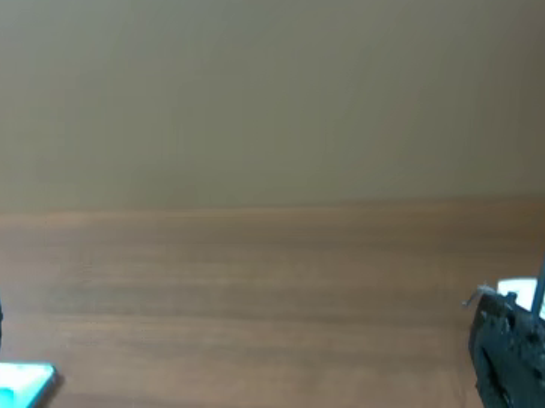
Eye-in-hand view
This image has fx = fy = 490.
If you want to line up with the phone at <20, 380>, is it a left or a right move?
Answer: Left.
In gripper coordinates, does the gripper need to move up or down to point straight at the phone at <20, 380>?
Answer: Down.
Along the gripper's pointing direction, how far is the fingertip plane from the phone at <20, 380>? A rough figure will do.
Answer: ~20 cm.
